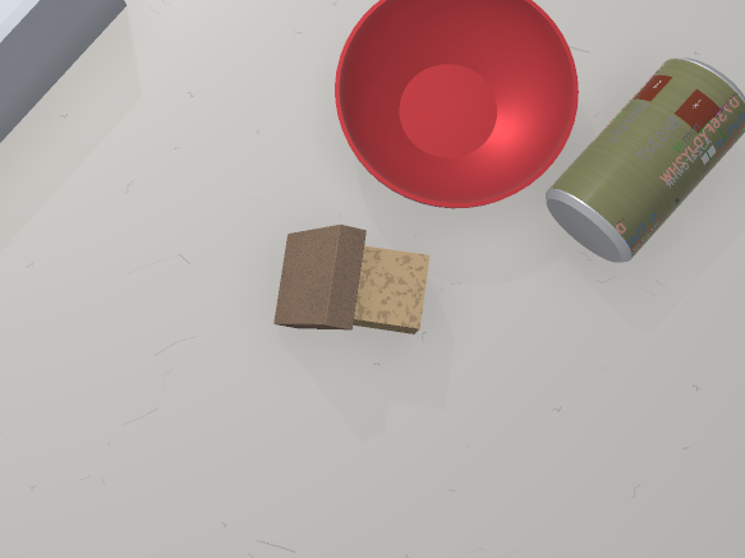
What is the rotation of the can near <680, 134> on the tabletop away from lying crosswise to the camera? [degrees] 48 deg
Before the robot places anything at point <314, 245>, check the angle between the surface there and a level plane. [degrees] 62 deg
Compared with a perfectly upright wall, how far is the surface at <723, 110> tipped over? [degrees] 68 deg
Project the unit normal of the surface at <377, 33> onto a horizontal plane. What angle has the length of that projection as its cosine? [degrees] 34 deg
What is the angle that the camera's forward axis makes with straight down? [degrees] 7 deg
